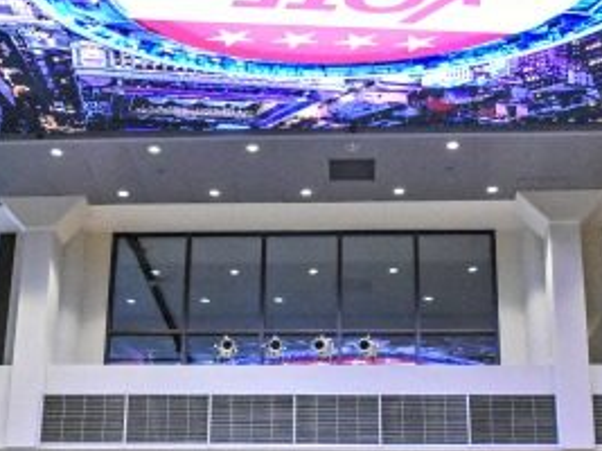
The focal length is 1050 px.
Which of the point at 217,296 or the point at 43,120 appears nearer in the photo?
the point at 43,120

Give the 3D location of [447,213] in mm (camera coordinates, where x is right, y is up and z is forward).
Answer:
(2360, 188, 16976)

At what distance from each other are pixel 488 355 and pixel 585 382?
218 cm

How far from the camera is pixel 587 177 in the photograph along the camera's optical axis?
15.6 meters

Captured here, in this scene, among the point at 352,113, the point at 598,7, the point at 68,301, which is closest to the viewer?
the point at 598,7

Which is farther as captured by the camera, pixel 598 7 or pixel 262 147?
pixel 262 147

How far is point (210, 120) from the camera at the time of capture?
47.3ft

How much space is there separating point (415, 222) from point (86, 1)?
7.04m

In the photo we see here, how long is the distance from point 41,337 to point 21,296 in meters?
0.73

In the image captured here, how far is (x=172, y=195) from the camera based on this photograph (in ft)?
55.0

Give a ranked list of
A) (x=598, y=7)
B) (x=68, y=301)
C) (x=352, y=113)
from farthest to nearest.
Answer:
1. (x=68, y=301)
2. (x=352, y=113)
3. (x=598, y=7)

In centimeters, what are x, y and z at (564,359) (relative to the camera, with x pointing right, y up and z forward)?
(386, -196, 1514)

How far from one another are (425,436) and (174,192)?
213 inches

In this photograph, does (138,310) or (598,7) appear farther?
(138,310)

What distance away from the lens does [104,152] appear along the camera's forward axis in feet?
50.3

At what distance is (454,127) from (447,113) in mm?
360

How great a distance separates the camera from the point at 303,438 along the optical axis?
1532 cm

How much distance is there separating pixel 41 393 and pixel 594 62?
9101mm

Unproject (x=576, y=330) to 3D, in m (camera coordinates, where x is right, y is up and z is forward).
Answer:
(4.05, -1.54, 15.28)

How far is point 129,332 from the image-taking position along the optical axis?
17435mm

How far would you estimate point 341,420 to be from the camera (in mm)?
15338

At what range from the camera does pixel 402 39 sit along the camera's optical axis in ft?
41.1

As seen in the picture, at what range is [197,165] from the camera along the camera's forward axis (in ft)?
51.4
